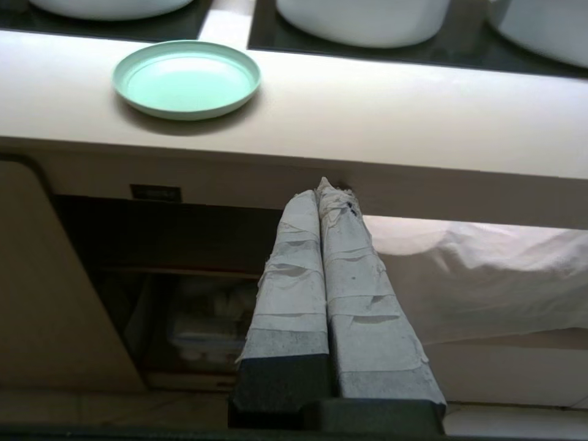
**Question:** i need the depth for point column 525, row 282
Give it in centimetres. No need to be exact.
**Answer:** 81 centimetres

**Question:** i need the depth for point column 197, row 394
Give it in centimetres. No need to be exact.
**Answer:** 117 centimetres

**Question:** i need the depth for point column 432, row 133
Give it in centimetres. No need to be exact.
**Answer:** 54 centimetres

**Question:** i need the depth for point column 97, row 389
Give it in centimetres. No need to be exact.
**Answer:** 114 centimetres

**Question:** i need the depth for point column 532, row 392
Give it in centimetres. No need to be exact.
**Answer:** 116 centimetres

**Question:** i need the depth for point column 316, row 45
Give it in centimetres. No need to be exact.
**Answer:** 68 centimetres

